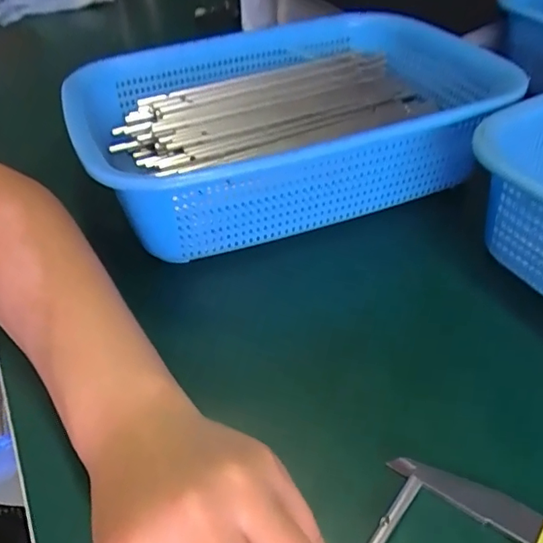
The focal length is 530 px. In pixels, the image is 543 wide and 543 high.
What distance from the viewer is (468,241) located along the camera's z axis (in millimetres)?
348

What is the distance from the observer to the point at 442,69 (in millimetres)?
385

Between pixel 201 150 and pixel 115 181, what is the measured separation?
0.385 ft

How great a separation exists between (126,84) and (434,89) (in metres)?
0.227

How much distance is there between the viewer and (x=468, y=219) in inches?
14.14

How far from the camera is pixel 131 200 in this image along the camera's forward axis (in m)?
0.289

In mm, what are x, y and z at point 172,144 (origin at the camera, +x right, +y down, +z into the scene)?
(-73, -92, 386)

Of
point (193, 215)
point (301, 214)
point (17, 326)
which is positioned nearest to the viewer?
point (17, 326)

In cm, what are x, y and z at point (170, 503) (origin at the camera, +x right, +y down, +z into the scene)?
(-3.1, 7.0, 15.4)

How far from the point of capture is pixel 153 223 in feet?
0.989

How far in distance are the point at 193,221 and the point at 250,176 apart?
4.5cm

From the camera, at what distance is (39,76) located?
0.807m

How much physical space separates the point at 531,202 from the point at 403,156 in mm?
91

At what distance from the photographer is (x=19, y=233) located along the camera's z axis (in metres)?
0.263

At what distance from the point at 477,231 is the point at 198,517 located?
0.869ft

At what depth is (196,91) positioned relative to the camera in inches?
16.33

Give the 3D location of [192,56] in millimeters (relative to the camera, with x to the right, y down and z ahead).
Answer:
(-60, -163, 411)

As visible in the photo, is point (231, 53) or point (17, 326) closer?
point (17, 326)

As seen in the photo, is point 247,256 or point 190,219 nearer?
point 190,219

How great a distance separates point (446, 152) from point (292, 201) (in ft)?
0.348

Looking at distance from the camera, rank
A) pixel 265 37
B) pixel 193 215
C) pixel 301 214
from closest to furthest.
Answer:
pixel 193 215 < pixel 301 214 < pixel 265 37

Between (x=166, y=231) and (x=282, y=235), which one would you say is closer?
(x=166, y=231)

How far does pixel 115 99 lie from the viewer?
1.330 feet
